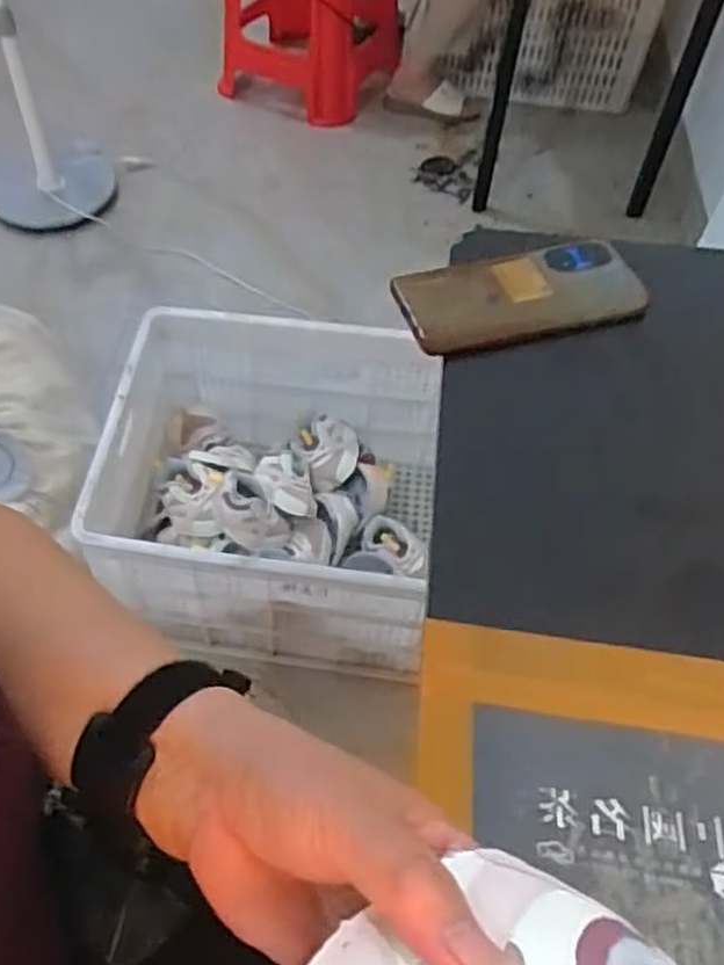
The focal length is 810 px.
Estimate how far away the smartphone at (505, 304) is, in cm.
56.2
